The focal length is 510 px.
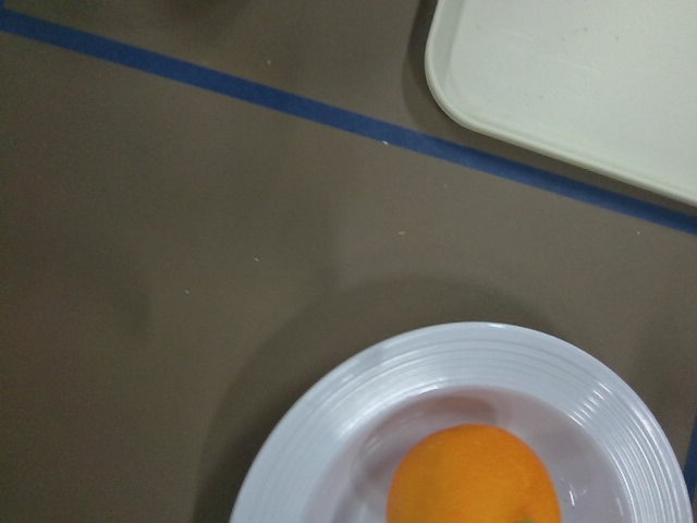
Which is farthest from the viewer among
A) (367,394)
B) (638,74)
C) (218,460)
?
(638,74)

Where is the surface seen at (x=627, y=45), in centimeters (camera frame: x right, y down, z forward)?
(15.2, -11.9, 27.4)

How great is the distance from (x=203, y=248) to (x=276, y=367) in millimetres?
68

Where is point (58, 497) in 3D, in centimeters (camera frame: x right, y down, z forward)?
(-13.5, 10.8, 23.3)

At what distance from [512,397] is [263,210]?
0.486 ft

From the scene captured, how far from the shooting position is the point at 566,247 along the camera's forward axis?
272 millimetres

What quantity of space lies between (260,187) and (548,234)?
0.502ft

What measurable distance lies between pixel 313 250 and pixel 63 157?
12.4 cm

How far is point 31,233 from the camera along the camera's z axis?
0.233m

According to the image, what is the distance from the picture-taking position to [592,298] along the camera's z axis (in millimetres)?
274

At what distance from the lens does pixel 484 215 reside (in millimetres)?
265

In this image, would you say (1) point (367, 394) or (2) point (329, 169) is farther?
(2) point (329, 169)

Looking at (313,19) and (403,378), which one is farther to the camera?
(313,19)

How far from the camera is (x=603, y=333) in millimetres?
275

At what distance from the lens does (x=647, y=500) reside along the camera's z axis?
0.788ft

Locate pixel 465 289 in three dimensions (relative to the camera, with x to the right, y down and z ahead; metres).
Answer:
(0.061, 0.013, 0.263)

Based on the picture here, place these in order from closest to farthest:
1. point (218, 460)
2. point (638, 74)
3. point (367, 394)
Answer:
1. point (367, 394)
2. point (218, 460)
3. point (638, 74)

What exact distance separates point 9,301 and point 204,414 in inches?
4.06

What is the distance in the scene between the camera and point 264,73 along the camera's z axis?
0.815 feet

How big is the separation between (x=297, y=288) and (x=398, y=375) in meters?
0.066

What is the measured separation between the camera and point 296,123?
9.87 inches

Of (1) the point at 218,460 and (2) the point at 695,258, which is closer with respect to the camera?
(1) the point at 218,460

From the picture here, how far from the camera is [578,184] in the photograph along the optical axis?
273 millimetres
